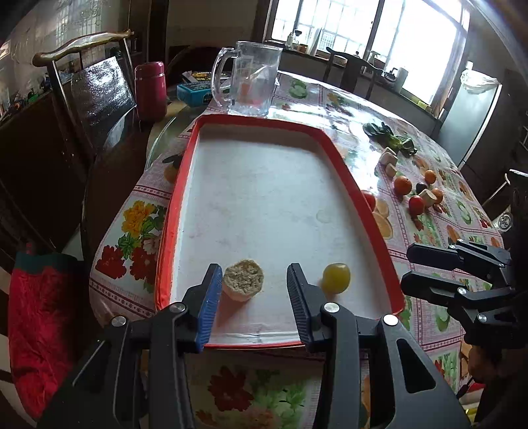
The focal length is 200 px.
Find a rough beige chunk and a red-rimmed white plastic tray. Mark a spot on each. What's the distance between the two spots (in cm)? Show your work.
Rough beige chunk: pixel (243, 280), depth: about 12.8 cm
Red-rimmed white plastic tray: pixel (266, 191), depth: about 23.6 cm
Offset in the image plane: about 7.4 cm
Depth offset = 23.6 - 12.8 = 10.8 cm
Distance = sqrt(offset in the image plane^2 + depth offset^2) = sqrt(7.4^2 + 10.8^2) = 13.1 cm
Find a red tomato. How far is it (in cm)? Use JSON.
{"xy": [416, 206], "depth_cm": 25.4}
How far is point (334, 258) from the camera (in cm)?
19.3
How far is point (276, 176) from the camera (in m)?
0.256
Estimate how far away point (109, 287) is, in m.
0.144
